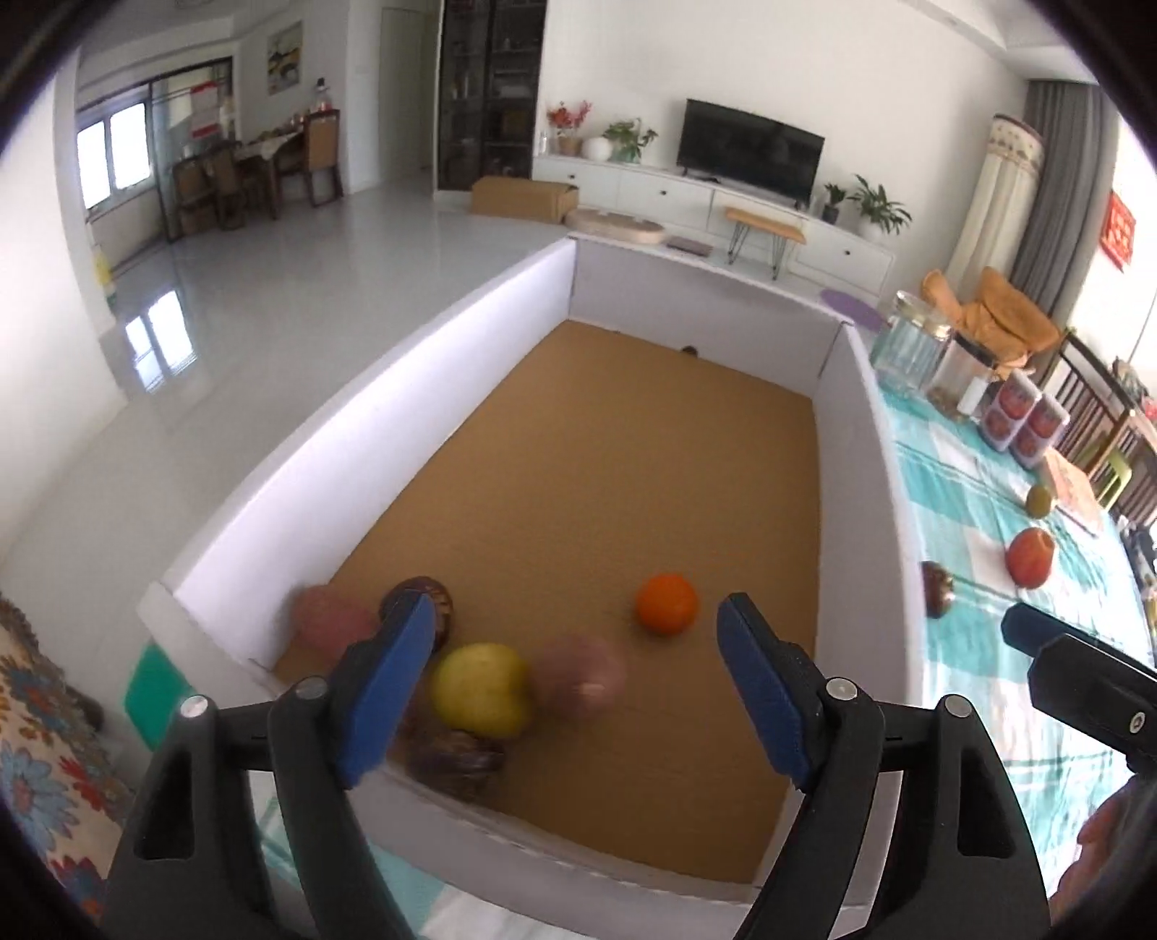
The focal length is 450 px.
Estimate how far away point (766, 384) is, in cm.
42.5
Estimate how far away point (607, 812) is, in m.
0.167
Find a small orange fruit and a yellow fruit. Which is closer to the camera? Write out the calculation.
Small orange fruit: at (664, 605), depth ~ 22.6 cm
Yellow fruit: at (479, 690), depth ~ 17.0 cm
Compare the depths: 17.0 < 22.6
Closer to the camera: yellow fruit
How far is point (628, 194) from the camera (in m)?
2.350
